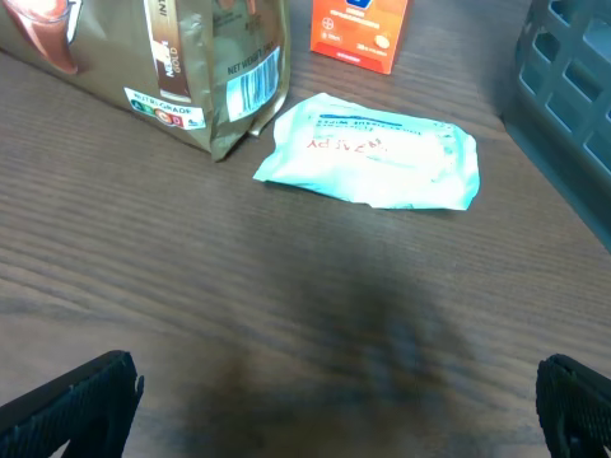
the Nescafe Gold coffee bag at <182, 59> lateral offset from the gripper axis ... left: 0.074 metres
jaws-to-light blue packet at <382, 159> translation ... right: 0.026 metres, then up: 0.005 metres, then forward: 0.157 metres
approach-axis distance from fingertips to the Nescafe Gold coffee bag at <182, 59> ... 0.144 metres
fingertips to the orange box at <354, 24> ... 0.277 metres
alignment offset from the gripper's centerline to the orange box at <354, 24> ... right: 0.013 metres, then up: 0.075 metres
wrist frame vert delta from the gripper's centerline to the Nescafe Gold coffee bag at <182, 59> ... up: 0.059 metres
